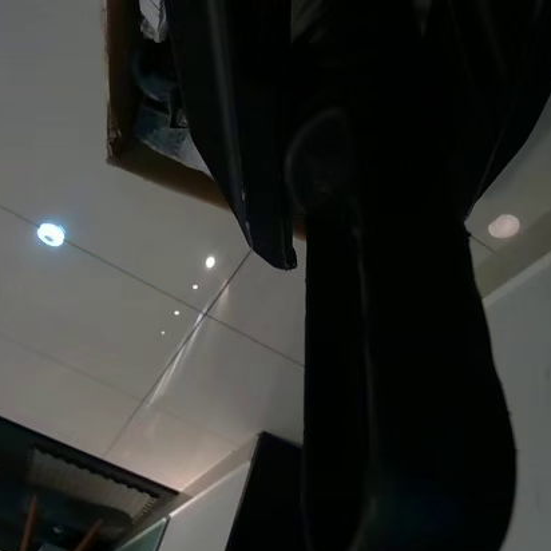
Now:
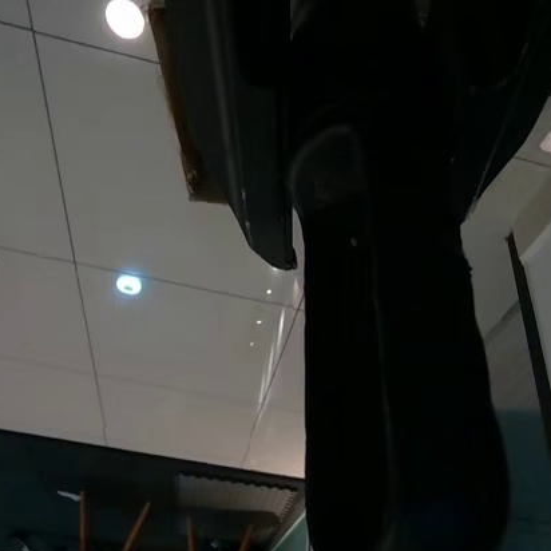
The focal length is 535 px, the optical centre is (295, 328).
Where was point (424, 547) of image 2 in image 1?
on the gripper
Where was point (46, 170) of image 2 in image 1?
out of view
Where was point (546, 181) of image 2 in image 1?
[482, 263]
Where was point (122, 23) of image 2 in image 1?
out of view
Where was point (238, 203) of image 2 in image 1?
on the gripper
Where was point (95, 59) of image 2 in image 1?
out of view
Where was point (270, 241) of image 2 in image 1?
on the gripper
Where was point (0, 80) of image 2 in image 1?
out of view
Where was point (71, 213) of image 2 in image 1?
out of view
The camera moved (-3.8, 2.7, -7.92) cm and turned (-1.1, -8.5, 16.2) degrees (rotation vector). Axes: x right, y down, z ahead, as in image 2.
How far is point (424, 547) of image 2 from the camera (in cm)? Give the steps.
Same point in image 1: it moves with the camera, so can't triangulate
Estimated depth: about 6.1 cm
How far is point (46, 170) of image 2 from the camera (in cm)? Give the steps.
Same point in image 1: out of view, so can't triangulate
Estimated depth: about 104.6 cm
